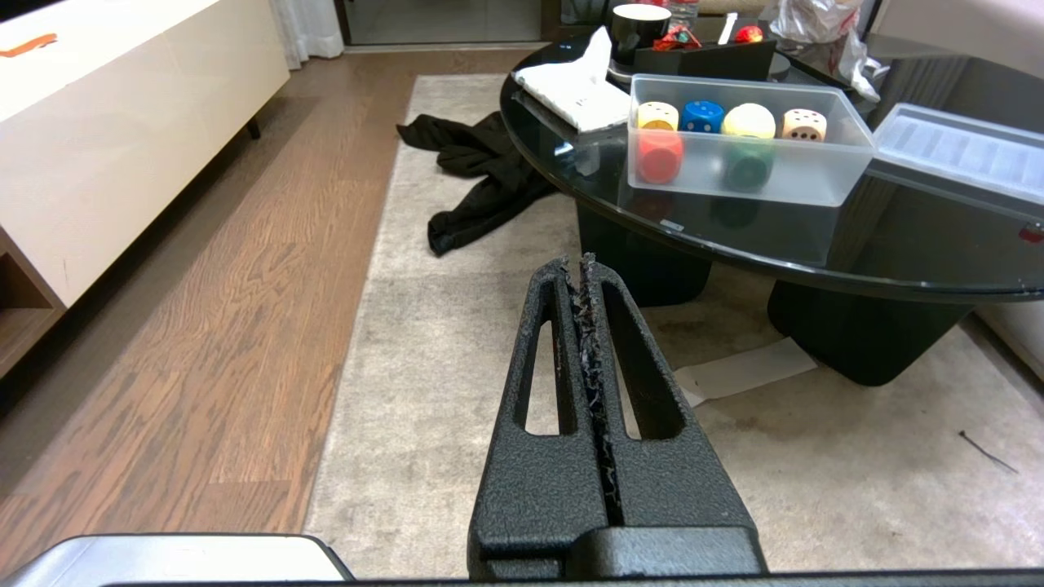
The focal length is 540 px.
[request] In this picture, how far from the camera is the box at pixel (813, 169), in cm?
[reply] around 56.5 centimetres
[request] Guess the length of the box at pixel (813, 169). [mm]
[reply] around 246 millimetres
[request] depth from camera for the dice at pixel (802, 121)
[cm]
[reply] around 64.4 centimetres
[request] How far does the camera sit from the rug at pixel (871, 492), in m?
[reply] around 0.778 metres
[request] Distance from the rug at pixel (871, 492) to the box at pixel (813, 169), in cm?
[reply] around 51.3 centimetres
